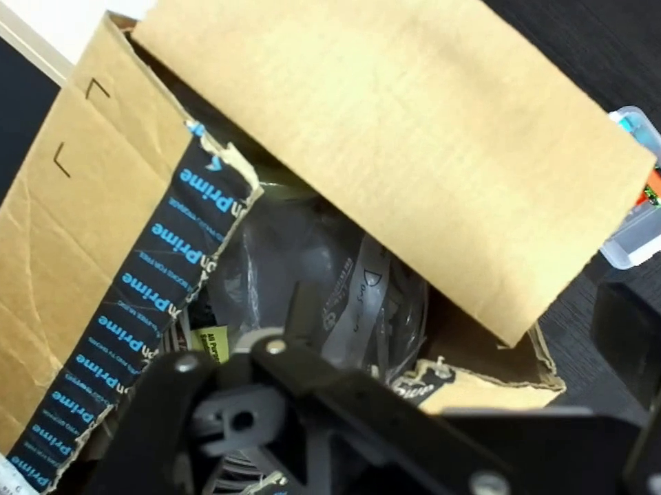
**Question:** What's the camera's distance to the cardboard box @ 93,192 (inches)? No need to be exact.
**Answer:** Roughly 10 inches.

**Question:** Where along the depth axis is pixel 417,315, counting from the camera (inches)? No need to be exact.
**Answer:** Somewhere near 15 inches.

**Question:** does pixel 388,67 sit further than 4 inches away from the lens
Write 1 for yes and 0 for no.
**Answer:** 1

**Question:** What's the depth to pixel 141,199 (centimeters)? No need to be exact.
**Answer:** It's roughly 24 centimeters from the lens.

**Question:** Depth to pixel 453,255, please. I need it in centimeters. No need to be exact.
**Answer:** It's about 23 centimeters away.

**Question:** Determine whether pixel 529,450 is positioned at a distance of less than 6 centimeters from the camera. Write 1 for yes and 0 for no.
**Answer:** 0

